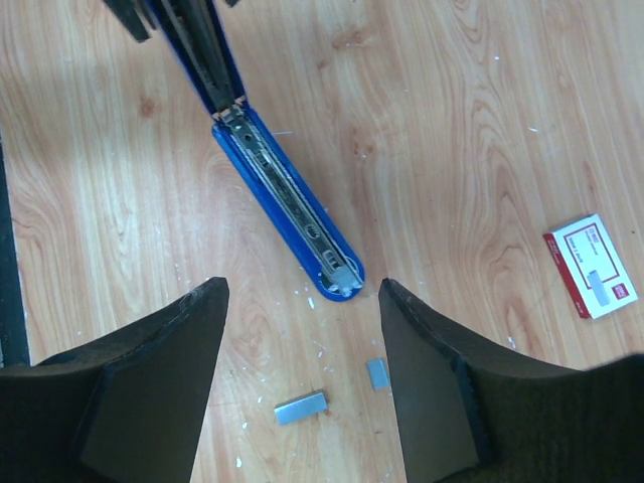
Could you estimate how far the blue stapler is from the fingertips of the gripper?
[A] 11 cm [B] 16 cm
A

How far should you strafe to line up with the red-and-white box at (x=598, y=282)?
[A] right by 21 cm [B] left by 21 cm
A

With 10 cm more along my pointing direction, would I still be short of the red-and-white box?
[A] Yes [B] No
B

